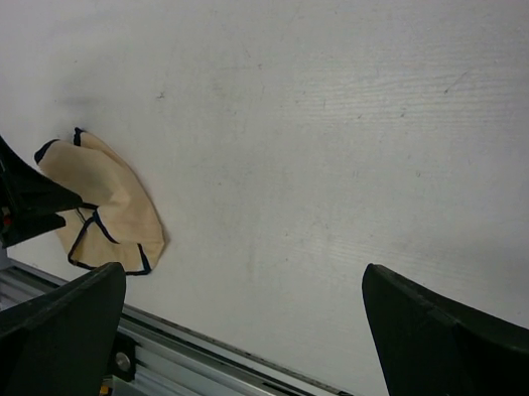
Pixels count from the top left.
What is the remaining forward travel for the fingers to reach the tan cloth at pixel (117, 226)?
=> About 218 mm.
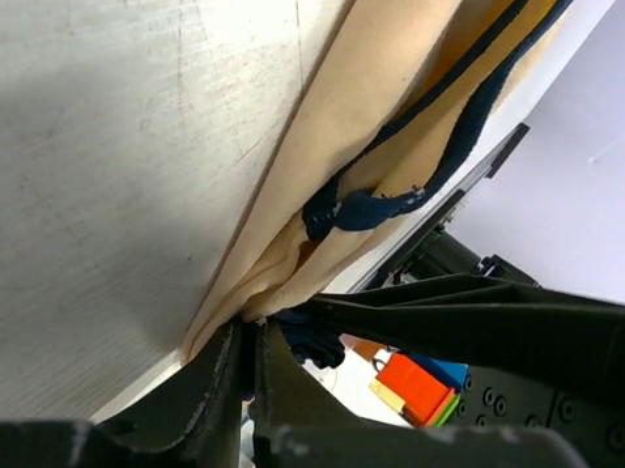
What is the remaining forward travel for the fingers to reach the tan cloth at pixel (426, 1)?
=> About 14 mm.
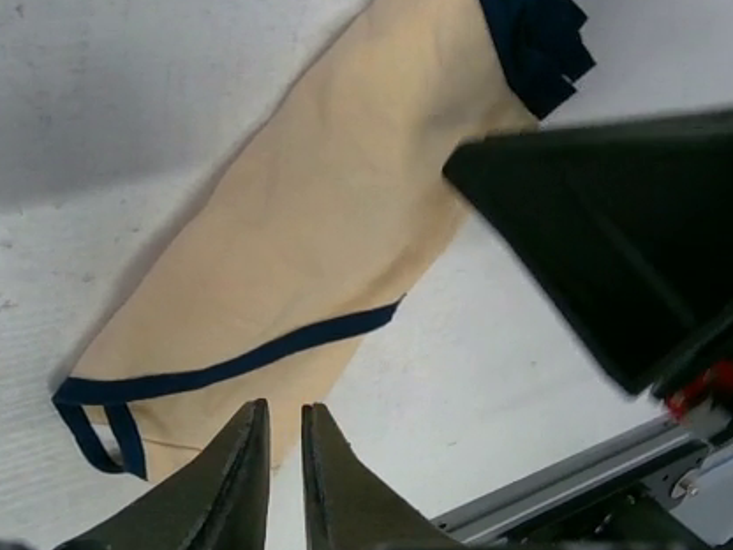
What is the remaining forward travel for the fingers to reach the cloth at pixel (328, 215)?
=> About 95 mm.
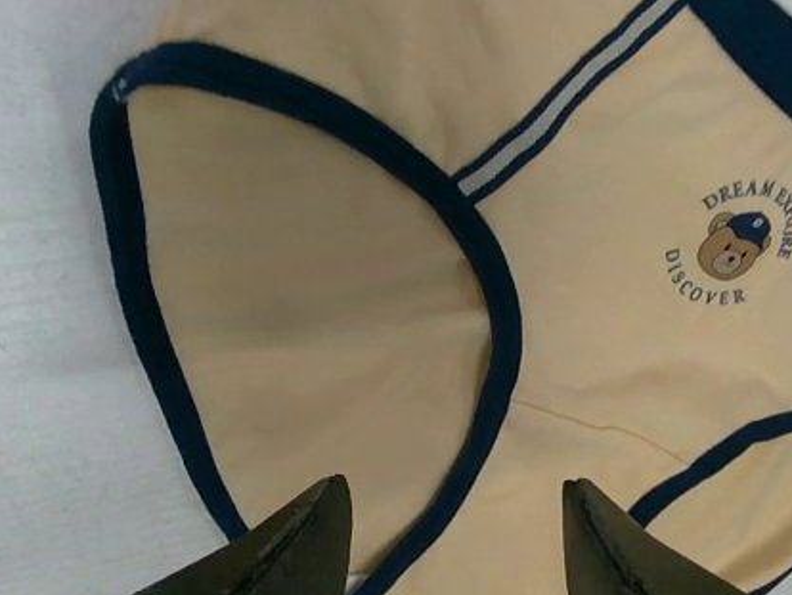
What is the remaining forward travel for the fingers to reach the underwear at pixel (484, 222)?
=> About 70 mm.
